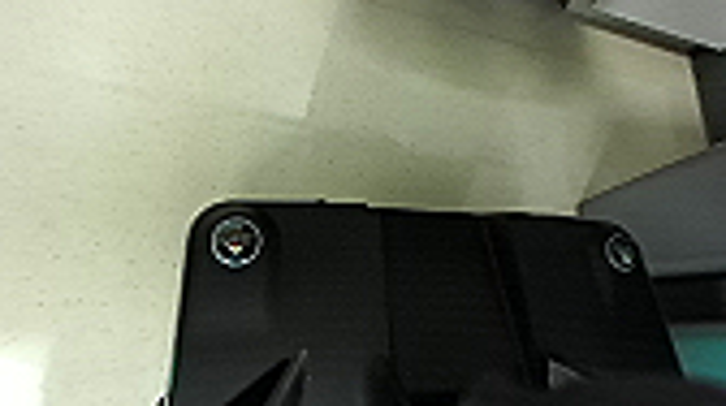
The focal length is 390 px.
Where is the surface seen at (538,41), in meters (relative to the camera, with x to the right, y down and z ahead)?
(0.492, -0.455, 1.101)

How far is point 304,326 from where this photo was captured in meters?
0.439

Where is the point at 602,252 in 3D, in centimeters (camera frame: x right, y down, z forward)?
(35.0, 7.3, 57.3)

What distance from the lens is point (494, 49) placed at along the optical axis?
1.047 m

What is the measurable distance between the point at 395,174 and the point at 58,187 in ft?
2.036

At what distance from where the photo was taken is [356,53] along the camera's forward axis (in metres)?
0.922

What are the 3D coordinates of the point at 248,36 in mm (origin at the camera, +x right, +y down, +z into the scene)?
(-248, -363, 857)

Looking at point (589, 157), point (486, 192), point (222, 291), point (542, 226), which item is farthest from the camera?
point (589, 157)

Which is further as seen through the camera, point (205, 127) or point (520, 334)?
point (205, 127)

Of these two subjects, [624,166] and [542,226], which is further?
[624,166]

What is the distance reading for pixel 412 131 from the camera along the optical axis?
904mm

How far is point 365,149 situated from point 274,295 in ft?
1.578

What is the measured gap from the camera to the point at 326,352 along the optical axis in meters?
0.433

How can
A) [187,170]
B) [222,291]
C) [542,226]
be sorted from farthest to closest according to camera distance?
[187,170]
[542,226]
[222,291]

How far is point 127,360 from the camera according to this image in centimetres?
61.8

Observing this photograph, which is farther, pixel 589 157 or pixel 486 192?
pixel 589 157

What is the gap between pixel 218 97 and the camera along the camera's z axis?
79.7 cm

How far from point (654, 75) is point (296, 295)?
1.324m

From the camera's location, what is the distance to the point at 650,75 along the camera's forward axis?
119.6cm

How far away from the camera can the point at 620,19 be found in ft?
3.858

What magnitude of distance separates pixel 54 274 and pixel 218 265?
387mm

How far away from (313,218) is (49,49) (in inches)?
25.87

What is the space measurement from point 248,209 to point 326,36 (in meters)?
0.599
